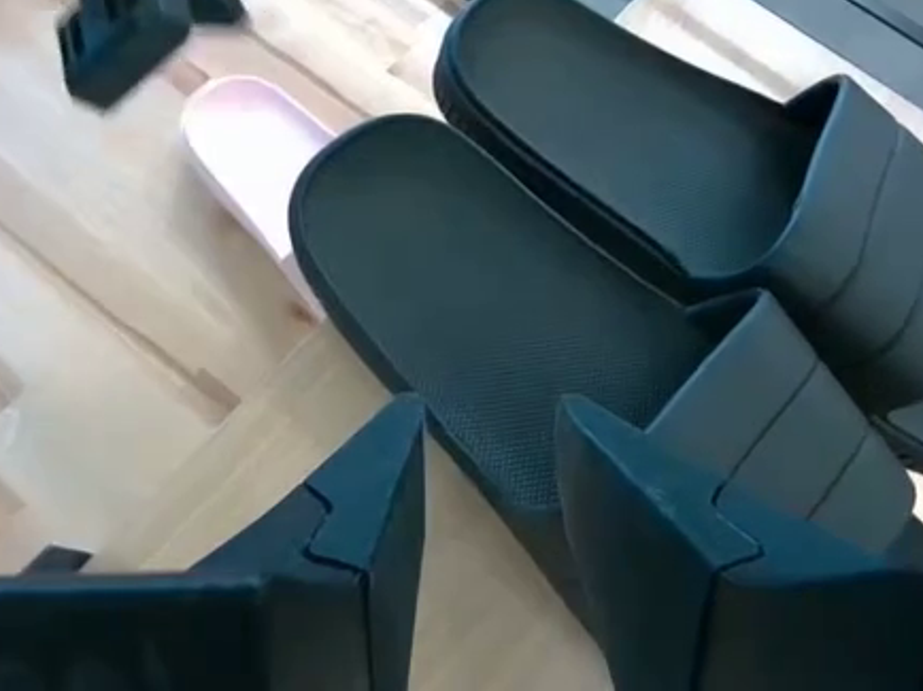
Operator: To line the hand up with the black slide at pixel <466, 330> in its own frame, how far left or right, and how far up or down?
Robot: To center the black slide at pixel <466, 330> on the tool axis, the gripper moves 0.2 centimeters left and 3.8 centimeters down.
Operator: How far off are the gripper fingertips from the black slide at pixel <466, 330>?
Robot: The straight-line distance between the gripper tips and the black slide at pixel <466, 330> is 13.4 centimeters.
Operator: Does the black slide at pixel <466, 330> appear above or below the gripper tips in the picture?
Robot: In the picture, the black slide at pixel <466, 330> is above the gripper tips.
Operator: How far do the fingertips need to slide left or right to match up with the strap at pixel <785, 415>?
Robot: The lateral move that lines the hand up with the strap at pixel <785, 415> is 8.9 centimeters right.
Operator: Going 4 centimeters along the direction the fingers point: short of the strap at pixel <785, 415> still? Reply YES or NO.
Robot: YES
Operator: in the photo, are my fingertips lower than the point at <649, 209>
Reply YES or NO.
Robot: YES.
